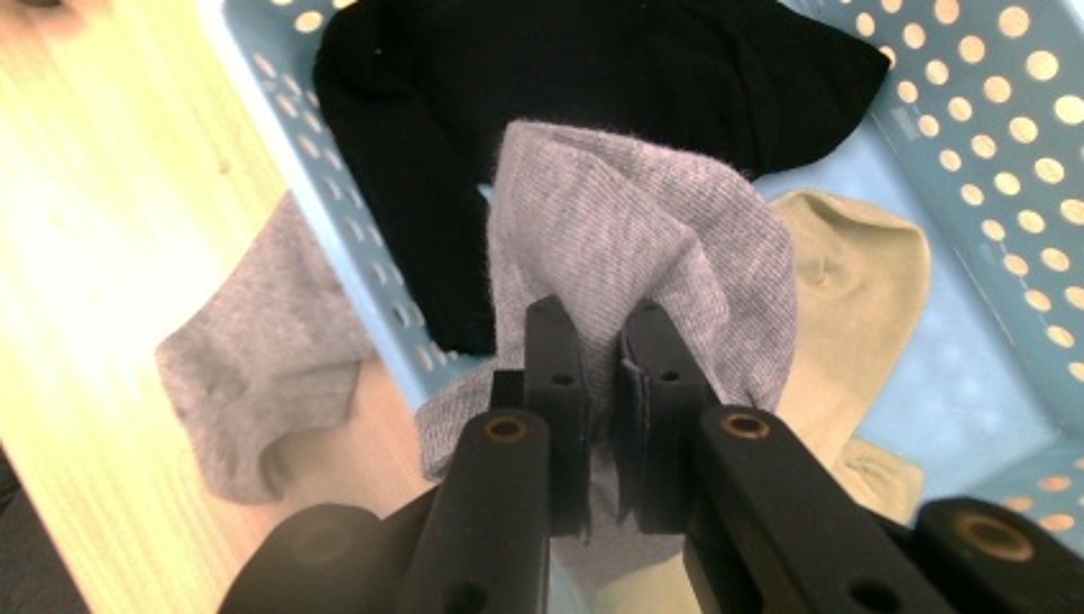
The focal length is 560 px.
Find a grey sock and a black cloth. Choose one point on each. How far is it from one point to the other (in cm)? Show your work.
Grey sock: pixel (264, 354), depth ≈ 23.6 cm
Black cloth: pixel (727, 80), depth ≈ 21.1 cm
Difference across the image ≈ 21.7 cm
Depth difference = 23.6 - 21.1 = 2.5 cm
Distance = √(difference across the image² + depth difference²) = √(21.7² + 2.5²) = 21.8 cm
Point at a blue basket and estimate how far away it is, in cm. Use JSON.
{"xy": [962, 154], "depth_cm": 20.1}
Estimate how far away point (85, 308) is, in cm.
24.7
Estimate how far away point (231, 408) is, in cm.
22.3
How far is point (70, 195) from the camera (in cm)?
24.9
